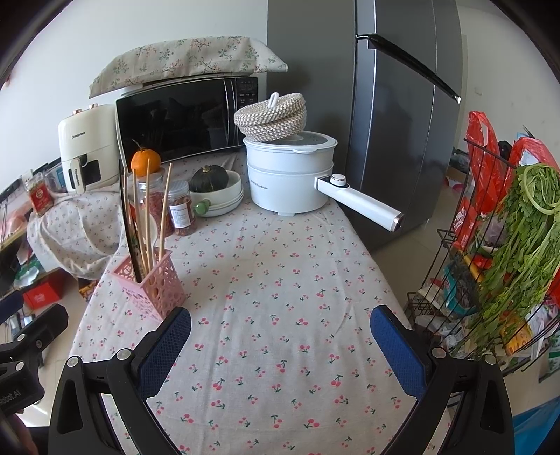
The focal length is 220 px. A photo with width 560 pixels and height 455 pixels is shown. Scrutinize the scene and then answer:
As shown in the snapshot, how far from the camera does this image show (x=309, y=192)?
49.2cm

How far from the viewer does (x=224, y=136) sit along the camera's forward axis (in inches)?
24.13

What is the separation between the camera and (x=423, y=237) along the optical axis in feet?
3.29

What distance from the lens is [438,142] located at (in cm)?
70.5

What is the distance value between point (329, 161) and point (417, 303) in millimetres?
400

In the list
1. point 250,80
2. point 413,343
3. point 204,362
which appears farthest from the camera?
point 250,80

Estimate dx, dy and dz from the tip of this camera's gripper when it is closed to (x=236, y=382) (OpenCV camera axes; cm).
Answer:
(-5.9, 13.7, 10.2)

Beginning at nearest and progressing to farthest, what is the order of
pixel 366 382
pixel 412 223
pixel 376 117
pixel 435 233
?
pixel 366 382 < pixel 376 117 < pixel 412 223 < pixel 435 233

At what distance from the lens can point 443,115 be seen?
0.62 meters

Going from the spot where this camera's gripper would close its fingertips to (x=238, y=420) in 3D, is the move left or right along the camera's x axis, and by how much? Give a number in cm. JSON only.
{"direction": "left", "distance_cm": 5.2}

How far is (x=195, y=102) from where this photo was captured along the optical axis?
49.7 centimetres

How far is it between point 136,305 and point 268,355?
0.734 feet

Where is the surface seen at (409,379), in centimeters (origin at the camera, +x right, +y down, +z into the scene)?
(5.1, 5.3, 6.3)

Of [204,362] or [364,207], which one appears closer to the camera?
[204,362]

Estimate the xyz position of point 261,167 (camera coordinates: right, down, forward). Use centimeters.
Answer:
(-4.4, -17.8, 46.6)

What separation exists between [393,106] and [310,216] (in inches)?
16.66

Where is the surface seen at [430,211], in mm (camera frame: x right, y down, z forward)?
(869, -200, 1033)

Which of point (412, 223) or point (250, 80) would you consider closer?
point (250, 80)

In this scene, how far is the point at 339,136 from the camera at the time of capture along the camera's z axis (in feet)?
1.90

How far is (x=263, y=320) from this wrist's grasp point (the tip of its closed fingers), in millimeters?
199

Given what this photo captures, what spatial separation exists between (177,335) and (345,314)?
280 millimetres

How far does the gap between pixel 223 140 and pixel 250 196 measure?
22.2 cm

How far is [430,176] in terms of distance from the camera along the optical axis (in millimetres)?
813

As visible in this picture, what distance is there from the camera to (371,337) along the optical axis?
0.28 m

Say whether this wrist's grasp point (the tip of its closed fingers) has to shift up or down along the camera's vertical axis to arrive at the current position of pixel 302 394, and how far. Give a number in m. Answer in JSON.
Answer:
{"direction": "down", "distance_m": 0.146}

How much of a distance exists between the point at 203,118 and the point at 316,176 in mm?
399

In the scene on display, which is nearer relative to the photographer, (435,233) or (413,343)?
(413,343)
